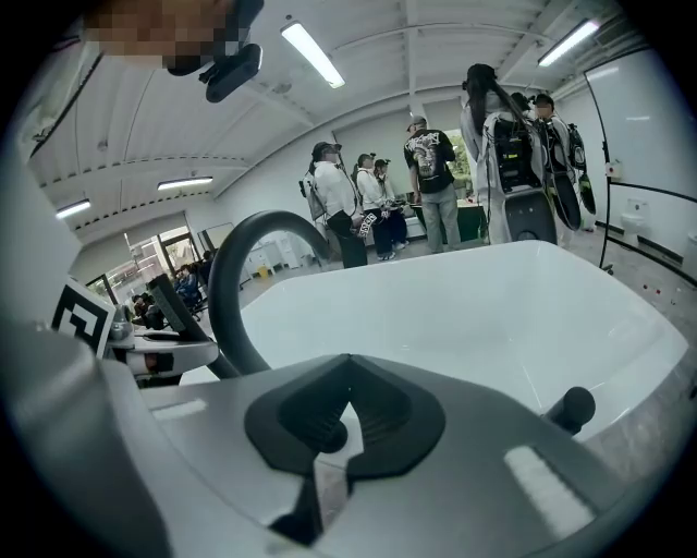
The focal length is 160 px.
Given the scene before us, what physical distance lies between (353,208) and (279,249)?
311.5 cm

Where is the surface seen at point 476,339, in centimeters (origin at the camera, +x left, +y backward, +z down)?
(-57.4, -62.9, 29.5)

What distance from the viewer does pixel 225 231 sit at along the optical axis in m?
3.792

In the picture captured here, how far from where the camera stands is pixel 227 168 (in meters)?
2.574

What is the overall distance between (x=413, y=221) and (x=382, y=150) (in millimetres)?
1469

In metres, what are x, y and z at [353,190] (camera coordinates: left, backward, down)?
(-0.011, -1.315, -0.731)

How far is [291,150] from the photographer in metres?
2.852

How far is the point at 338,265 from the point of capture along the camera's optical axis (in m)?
2.914

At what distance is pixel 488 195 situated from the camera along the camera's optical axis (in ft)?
2.324

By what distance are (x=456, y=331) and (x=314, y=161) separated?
1651mm

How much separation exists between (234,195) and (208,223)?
42.01 inches

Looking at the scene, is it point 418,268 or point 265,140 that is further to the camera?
point 265,140

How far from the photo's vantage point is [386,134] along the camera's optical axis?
2475 mm

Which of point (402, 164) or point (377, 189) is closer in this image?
point (377, 189)

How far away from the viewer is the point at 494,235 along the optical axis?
0.804 metres

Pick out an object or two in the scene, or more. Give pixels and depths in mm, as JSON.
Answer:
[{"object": "tub", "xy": [436, 316], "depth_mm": 696}]

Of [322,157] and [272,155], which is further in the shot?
[272,155]

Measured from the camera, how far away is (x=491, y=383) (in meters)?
0.463
